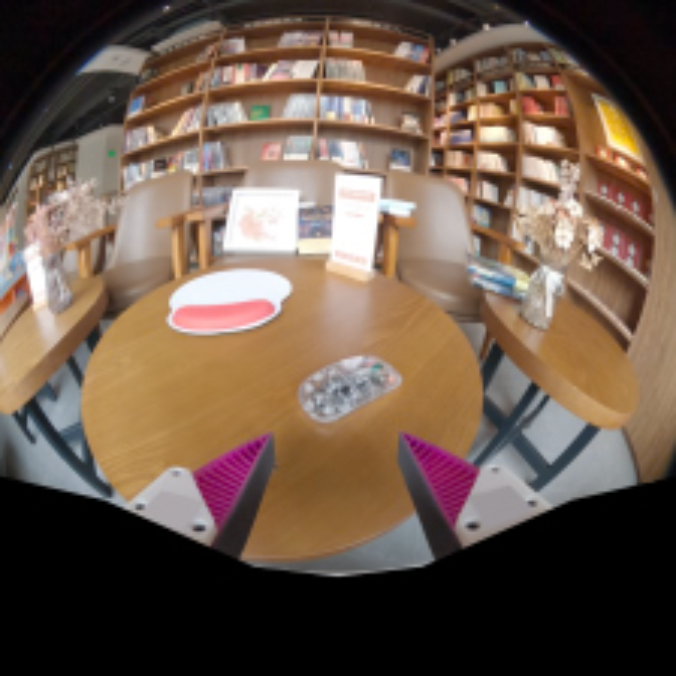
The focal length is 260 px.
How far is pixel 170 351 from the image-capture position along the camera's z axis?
1.007 ft

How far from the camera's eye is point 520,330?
449 mm

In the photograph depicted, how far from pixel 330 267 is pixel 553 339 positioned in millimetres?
538

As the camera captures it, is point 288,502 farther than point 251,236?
No

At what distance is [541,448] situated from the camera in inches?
29.28

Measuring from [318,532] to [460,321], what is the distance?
2.719 ft

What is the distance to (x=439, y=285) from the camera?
857 millimetres

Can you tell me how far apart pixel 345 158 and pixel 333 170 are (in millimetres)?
854

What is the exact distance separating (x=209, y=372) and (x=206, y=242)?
0.776m

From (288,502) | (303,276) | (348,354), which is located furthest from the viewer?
(303,276)

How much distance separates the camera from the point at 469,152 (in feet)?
8.476

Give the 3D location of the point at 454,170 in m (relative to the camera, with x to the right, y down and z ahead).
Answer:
(1.625, -2.336, 2.889)

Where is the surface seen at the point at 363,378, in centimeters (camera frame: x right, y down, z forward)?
(2.7, 4.4, 27.6)

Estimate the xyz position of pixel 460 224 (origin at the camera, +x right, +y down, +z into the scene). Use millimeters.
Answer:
(602, -555, 1122)

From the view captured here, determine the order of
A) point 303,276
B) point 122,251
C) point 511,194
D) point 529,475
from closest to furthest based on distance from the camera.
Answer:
point 303,276 → point 529,475 → point 122,251 → point 511,194

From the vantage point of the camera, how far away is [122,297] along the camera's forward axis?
2.149 ft

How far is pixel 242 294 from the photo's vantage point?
0.460 m

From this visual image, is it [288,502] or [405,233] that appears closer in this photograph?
[288,502]

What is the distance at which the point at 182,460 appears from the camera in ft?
0.620

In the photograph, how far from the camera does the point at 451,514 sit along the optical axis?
7.1 centimetres

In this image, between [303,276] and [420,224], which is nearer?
[303,276]

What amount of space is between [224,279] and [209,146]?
1.818 meters

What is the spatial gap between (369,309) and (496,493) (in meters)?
0.384
